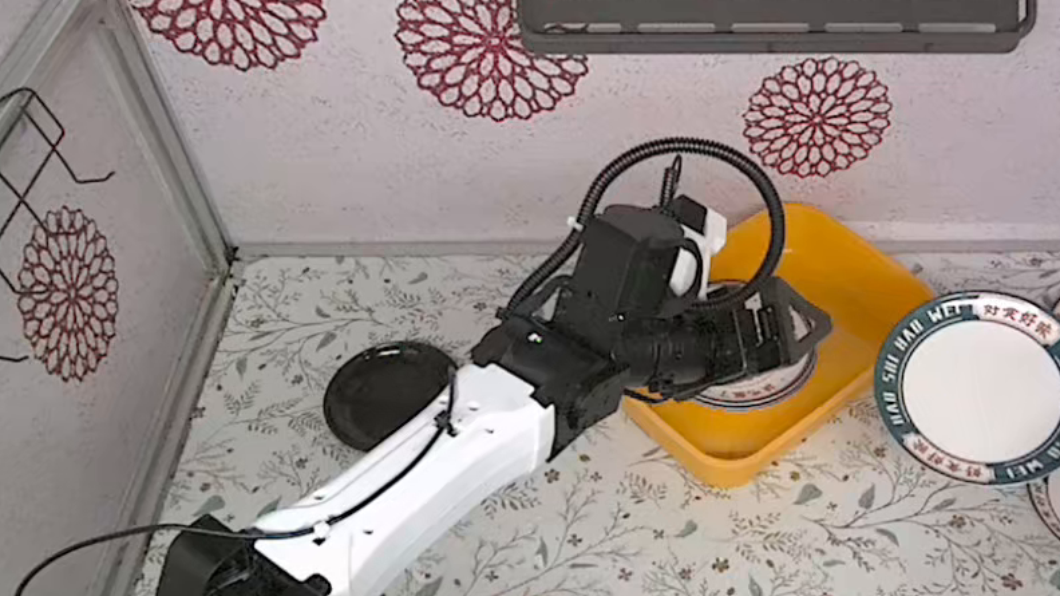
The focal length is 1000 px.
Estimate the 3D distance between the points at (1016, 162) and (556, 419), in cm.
83.7
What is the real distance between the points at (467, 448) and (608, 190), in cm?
19.3
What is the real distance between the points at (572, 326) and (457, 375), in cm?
9.4
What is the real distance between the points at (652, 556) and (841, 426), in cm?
26.1
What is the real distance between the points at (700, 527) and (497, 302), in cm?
38.5
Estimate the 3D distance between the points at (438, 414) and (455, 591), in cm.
45.7
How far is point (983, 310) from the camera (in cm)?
87.5
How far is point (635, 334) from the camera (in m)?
0.684
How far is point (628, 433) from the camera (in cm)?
107.5
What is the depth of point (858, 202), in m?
1.259
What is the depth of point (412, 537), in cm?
52.2
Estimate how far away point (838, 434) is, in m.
1.079
